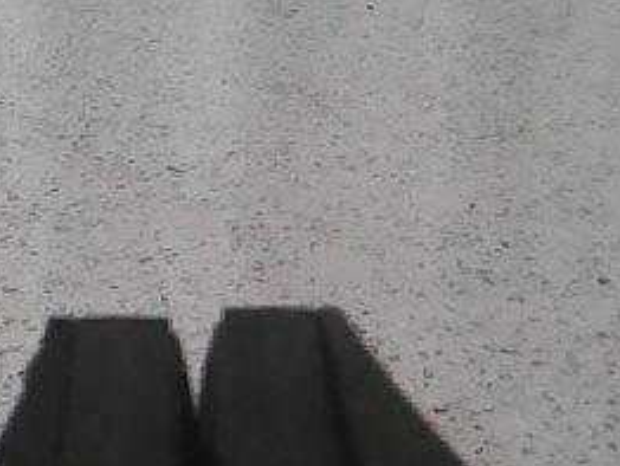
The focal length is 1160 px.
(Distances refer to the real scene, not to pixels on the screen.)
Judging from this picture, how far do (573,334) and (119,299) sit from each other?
0.114 meters

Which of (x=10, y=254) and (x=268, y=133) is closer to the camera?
(x=10, y=254)

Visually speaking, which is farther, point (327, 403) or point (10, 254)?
point (10, 254)

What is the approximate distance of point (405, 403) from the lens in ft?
0.307

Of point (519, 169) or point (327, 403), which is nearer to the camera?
point (327, 403)

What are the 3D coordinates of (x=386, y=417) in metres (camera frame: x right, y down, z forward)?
(0.006, 0.014, 0.091)

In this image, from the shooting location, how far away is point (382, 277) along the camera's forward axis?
1.060 ft

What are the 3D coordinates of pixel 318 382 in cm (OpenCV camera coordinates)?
(0.1, 1.2, 9.8)

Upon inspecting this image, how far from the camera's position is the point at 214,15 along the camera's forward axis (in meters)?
0.493

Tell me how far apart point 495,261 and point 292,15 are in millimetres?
200

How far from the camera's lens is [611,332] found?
0.309 m

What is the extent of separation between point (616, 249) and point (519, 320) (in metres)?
0.050

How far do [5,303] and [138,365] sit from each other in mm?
210

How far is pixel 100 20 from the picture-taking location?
480 millimetres

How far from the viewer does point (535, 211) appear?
14.14 inches

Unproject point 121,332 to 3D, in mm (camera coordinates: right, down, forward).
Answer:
(-17, 9, 103)

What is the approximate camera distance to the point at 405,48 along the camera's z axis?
0.471 m

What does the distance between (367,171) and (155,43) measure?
0.129 metres

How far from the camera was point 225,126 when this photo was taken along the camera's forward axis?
0.399 meters

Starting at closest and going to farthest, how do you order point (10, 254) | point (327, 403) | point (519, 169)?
point (327, 403) → point (10, 254) → point (519, 169)

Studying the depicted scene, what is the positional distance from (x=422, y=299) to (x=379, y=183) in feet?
0.209

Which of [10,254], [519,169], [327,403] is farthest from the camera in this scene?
[519,169]

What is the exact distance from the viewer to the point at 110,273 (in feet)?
1.031
